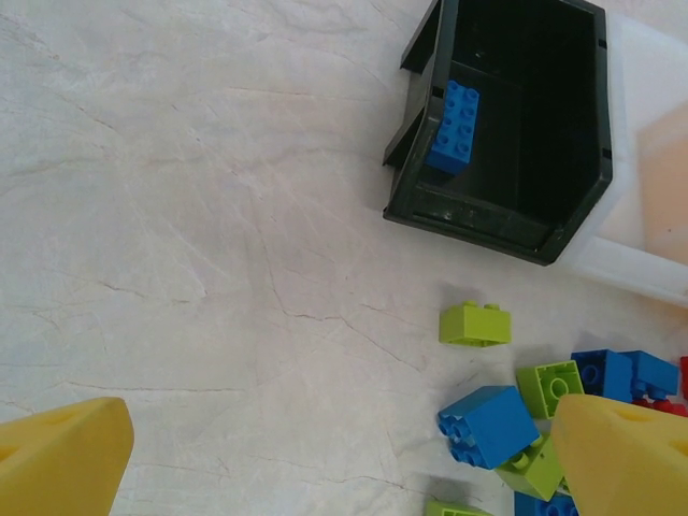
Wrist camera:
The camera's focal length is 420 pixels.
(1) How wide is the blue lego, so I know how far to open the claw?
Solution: ~0.050 meters
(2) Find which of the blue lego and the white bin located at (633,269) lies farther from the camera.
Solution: the white bin
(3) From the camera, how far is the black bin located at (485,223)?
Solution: ~0.264 meters
